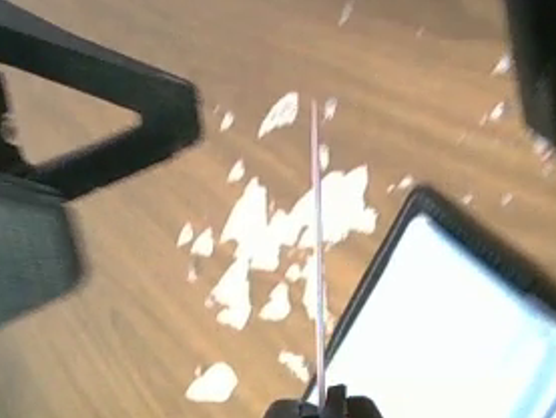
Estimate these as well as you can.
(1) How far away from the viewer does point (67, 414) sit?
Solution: 45.1 cm.
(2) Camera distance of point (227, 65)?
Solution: 37.2 cm.
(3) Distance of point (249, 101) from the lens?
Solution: 35.4 cm.
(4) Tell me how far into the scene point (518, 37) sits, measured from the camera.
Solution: 17.5 cm.
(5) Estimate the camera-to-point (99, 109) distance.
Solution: 47.5 cm.
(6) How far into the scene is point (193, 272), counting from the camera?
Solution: 37.0 cm.
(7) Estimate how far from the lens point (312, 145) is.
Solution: 31.5 cm.
